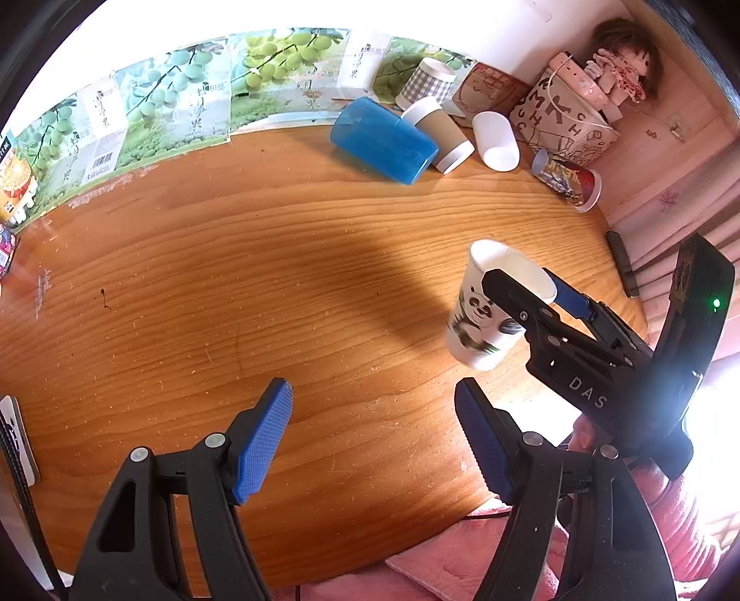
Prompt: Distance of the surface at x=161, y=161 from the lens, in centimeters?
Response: ~21.9 cm

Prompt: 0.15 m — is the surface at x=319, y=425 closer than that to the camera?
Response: no

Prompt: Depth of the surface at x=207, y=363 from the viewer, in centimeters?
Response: ~18.7 cm

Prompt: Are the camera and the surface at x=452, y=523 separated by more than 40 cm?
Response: no

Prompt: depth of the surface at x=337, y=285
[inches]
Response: ~9.3 in

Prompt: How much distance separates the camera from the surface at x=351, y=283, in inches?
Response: ~9.4 in

